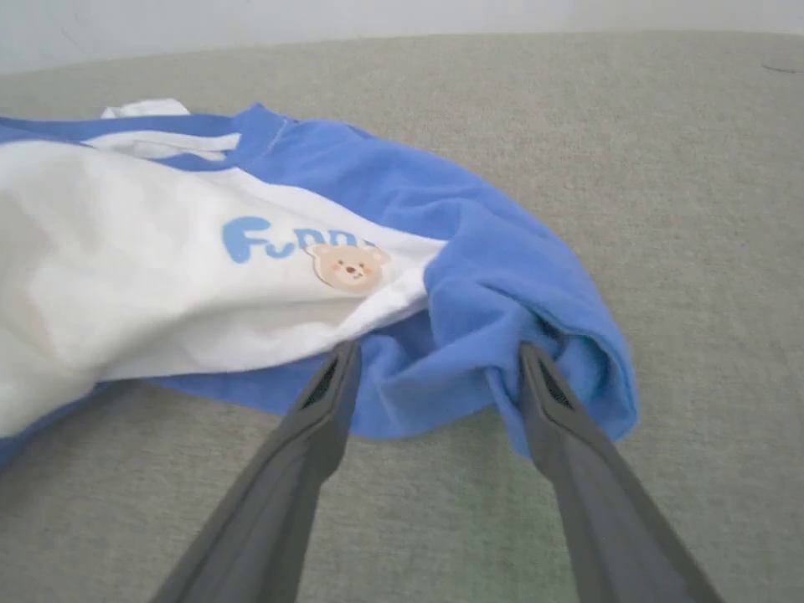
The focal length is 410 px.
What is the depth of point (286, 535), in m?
0.065
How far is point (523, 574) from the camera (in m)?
0.124
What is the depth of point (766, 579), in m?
0.117
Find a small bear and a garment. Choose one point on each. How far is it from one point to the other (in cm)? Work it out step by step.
Small bear: at (346, 262), depth: about 14.8 cm
Garment: at (268, 168), depth: about 20.1 cm
Difference across the image: about 7.1 cm
Depth difference = 20.1 - 14.8 = 5.3 cm
Distance = sqrt(difference across the image^2 + depth difference^2) = sqrt(7.1^2 + 5.3^2) = 8.9 cm
